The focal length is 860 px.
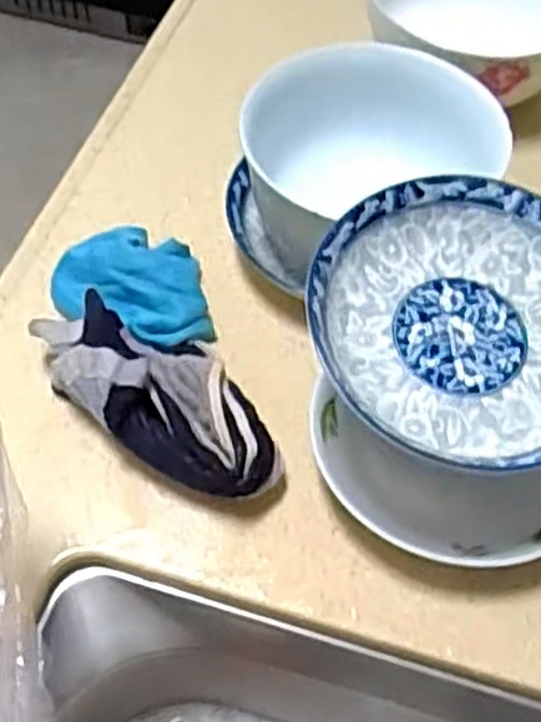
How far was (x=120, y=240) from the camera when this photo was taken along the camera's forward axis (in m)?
0.596

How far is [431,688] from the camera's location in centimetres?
49.4

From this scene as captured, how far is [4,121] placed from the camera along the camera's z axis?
184.3 cm

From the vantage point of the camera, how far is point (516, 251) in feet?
1.703

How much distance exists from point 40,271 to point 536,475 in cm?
37.2

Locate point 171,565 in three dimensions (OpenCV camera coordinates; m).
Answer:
(-0.059, 0.121, 0.506)

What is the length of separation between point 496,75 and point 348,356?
0.310m

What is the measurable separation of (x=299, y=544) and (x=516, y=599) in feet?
0.430

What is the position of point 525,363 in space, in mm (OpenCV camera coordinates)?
(145, 2, 488)

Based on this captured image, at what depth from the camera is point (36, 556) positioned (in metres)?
0.503

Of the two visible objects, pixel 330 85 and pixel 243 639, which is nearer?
pixel 243 639

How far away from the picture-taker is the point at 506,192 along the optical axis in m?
0.511

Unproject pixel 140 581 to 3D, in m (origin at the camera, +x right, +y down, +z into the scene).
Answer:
(-0.078, 0.133, 0.512)

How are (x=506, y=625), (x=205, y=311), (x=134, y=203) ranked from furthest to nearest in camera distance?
(x=134, y=203), (x=205, y=311), (x=506, y=625)

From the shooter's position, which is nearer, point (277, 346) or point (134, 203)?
point (277, 346)

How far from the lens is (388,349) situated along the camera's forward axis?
1.599 ft

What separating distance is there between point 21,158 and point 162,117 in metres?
1.114

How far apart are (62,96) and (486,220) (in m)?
1.556

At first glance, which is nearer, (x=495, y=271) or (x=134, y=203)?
(x=495, y=271)

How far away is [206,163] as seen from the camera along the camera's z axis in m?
0.682

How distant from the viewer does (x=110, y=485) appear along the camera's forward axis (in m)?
0.533

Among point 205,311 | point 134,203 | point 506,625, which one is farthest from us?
point 134,203

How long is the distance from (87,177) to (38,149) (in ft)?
3.811
